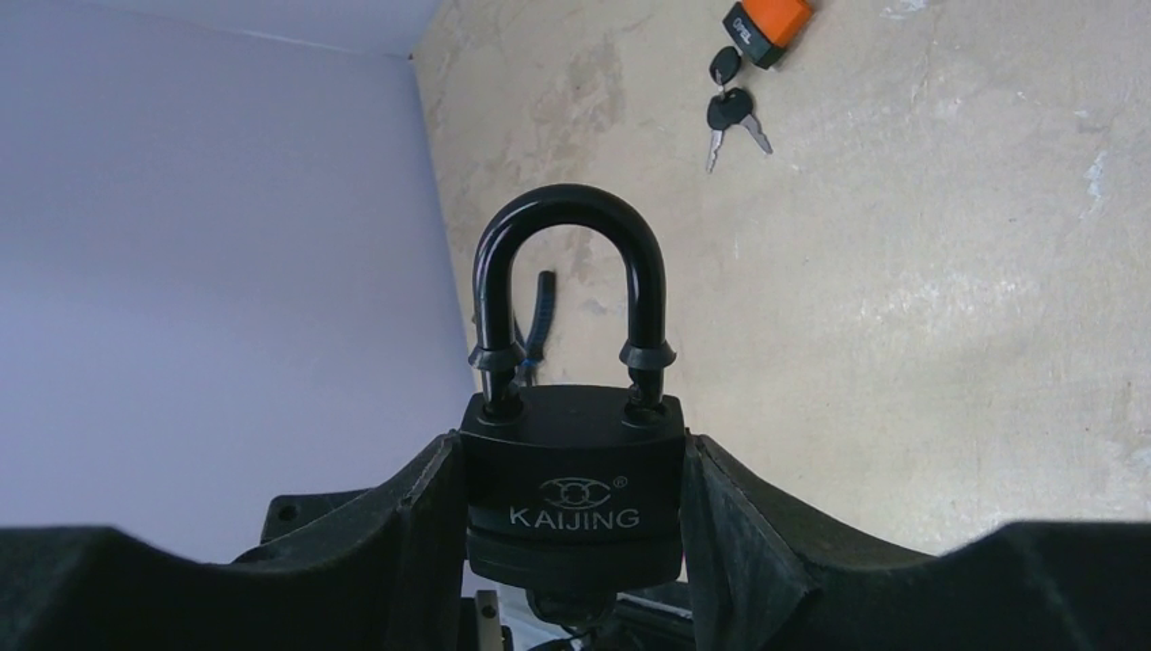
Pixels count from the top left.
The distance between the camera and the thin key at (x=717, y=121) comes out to forty-two centimetres.
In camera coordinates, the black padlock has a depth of thirteen centimetres.
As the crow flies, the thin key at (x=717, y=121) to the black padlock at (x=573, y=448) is thirty-six centimetres.
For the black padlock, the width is four centimetres.
